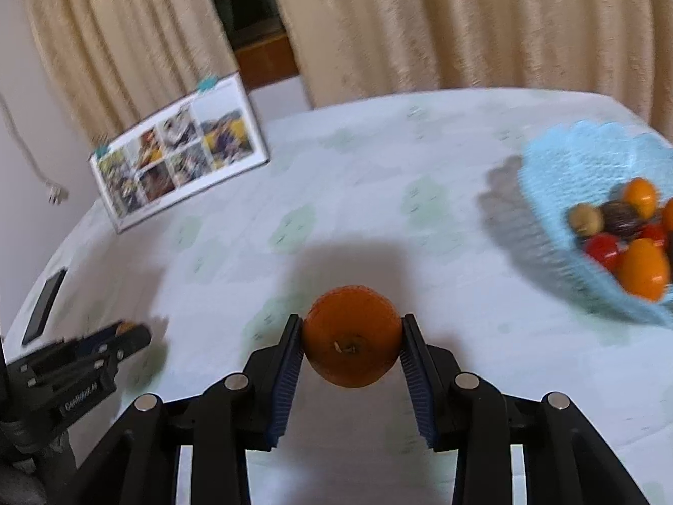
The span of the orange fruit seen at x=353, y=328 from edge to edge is 36 mm.
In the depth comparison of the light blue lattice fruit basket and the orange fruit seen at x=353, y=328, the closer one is the orange fruit.
